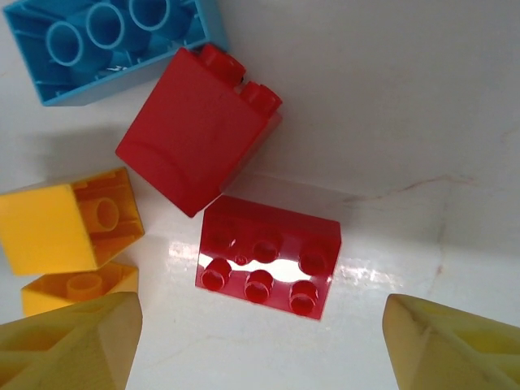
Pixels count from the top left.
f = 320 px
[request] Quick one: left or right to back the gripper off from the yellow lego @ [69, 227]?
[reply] right
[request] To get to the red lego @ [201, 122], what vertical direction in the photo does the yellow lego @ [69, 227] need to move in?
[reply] up
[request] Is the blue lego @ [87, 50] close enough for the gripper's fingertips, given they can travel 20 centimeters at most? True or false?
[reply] True
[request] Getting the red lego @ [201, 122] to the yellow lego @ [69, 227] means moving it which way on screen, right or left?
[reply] left
